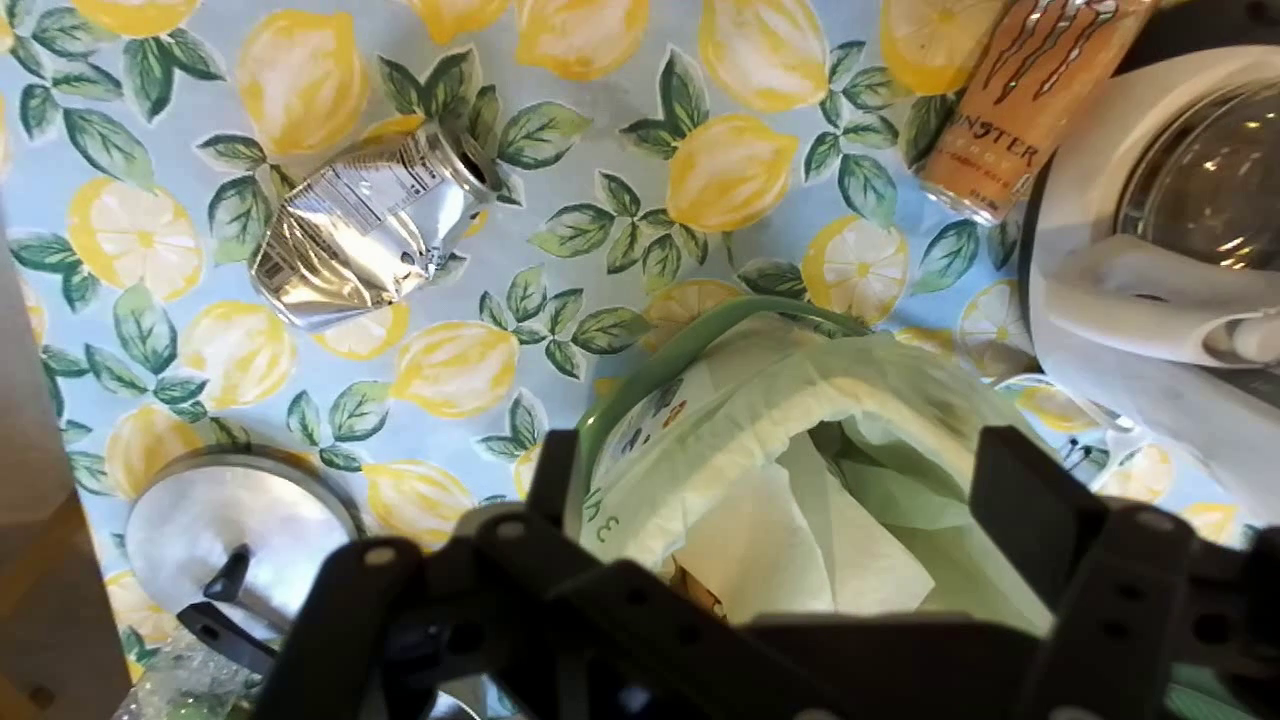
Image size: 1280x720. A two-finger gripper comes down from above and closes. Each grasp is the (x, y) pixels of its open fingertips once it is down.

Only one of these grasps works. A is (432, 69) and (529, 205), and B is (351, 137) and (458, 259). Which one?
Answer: B

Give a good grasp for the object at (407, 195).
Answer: [[345, 137], [459, 255]]

